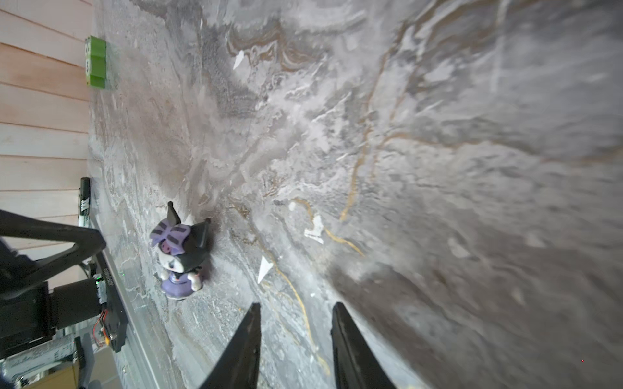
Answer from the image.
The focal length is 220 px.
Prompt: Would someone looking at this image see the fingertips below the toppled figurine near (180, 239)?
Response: Yes.

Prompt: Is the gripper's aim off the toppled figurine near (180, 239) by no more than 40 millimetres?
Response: No.

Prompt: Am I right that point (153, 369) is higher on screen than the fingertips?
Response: No.

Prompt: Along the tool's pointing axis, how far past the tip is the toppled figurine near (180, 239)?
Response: 6.1 centimetres.

